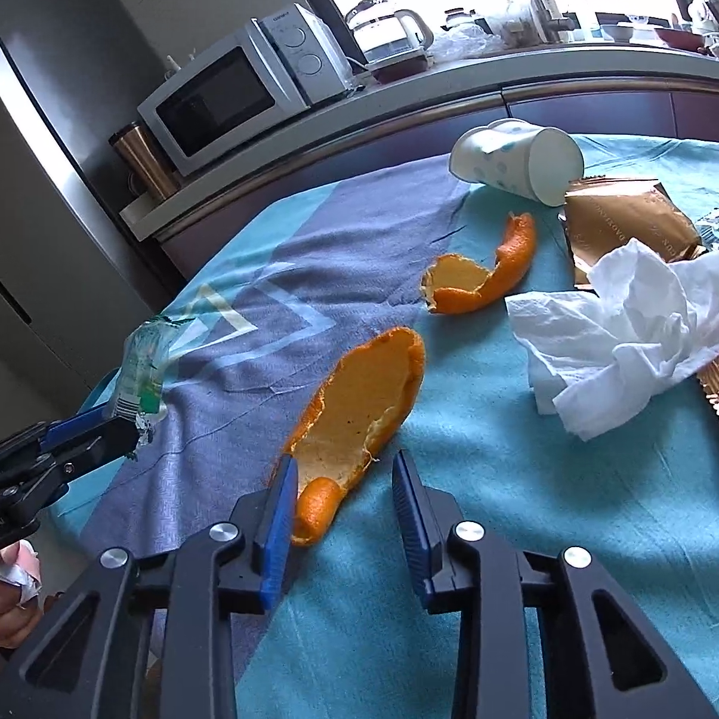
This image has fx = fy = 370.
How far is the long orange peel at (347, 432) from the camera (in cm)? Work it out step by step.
True size ≈ 3.1 cm
Edge pixels: (308, 405), (378, 454)
Size in the image = √((378 - 308)² + (454 - 405)²) = 85 px
Depth = focal length · true size / size in the image = 370 · 3.1 / 85 = 13.5 cm
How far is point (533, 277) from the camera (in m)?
0.163
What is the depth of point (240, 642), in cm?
10.6
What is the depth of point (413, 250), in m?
0.225
